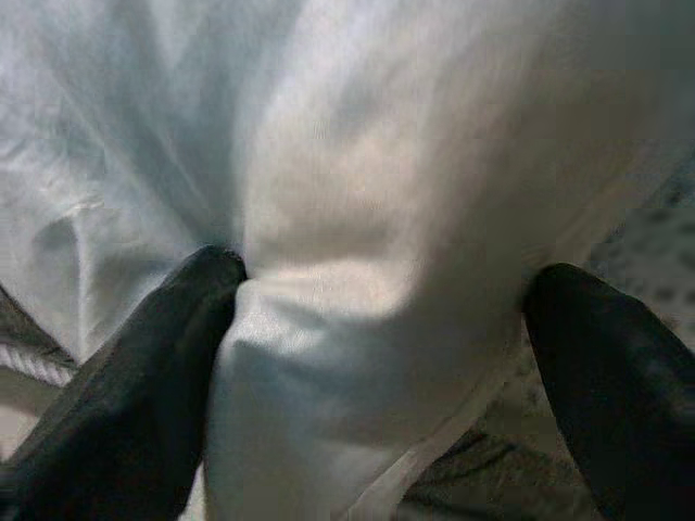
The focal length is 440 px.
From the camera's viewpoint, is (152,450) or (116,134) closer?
(152,450)

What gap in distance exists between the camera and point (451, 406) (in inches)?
3.46

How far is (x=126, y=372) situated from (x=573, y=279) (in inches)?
2.92

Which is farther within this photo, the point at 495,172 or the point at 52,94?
the point at 52,94

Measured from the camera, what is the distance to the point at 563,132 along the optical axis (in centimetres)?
6.3

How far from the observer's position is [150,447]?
60mm

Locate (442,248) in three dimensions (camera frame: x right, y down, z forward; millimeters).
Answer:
(14, -1, 65)

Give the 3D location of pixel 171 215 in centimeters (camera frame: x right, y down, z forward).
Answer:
(-3.5, -0.8, 8.8)

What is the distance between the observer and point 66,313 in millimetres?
100

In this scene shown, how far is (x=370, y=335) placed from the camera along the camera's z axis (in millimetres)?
70

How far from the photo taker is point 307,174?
0.067 meters

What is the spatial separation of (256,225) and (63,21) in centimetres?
4.7

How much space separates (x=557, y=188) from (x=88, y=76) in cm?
8.4

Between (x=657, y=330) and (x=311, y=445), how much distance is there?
0.059 metres

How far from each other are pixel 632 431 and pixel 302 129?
2.56 inches

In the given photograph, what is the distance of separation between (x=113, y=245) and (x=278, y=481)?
5.6 cm

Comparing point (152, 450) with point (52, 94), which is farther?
point (52, 94)

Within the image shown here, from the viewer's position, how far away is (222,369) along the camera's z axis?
7.6 cm

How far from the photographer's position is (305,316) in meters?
0.073

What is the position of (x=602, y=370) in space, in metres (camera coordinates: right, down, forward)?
(0.040, 0.018, 0.070)

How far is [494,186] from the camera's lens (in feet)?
0.206
